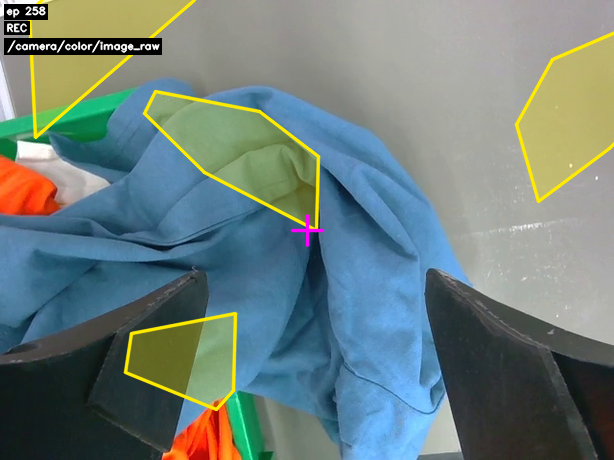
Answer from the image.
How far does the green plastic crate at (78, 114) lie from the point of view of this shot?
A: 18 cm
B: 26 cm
B
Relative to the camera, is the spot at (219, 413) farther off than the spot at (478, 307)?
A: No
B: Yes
B
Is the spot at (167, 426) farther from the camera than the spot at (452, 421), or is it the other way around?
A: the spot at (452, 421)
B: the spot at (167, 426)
A
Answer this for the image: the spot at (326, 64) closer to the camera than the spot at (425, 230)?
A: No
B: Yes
A
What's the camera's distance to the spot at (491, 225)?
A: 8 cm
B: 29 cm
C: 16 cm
B
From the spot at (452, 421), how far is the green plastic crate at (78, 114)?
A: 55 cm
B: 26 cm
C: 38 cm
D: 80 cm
C
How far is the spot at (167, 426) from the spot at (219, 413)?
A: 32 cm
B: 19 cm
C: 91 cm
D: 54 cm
B
